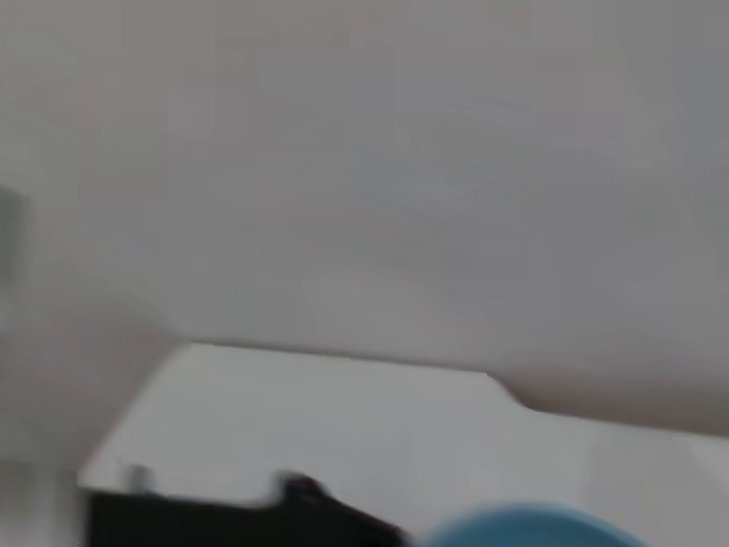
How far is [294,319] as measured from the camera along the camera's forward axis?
60.9 centimetres

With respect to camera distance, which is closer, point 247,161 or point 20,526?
point 20,526

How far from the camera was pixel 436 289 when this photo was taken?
49.6cm

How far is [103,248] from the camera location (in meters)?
0.659

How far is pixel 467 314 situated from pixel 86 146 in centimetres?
26.1

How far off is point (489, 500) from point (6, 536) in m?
0.292

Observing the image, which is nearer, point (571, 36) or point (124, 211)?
point (571, 36)

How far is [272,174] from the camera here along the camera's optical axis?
476 millimetres

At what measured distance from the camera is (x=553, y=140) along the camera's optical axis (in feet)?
1.168

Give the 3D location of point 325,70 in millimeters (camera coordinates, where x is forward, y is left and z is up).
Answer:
(387, 17, 90)

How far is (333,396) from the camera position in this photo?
24.75 inches

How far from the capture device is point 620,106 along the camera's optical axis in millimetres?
326

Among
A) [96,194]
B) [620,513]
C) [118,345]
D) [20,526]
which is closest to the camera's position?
[20,526]

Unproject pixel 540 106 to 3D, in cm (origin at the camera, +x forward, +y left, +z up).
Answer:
(34.4, -6.9, 6.6)

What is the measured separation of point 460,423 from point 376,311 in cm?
8.8

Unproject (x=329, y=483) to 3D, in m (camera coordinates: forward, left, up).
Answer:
(0.568, 0.023, -0.140)

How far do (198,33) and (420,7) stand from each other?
0.124 meters

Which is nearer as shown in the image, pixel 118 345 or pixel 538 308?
pixel 538 308

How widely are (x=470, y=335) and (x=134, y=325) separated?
1.168 ft

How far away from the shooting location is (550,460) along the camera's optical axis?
18.89 inches

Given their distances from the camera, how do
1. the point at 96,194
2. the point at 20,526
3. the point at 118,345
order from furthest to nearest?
the point at 118,345
the point at 96,194
the point at 20,526

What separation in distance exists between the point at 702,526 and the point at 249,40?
30.7 centimetres

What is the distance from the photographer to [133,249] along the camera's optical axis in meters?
0.637
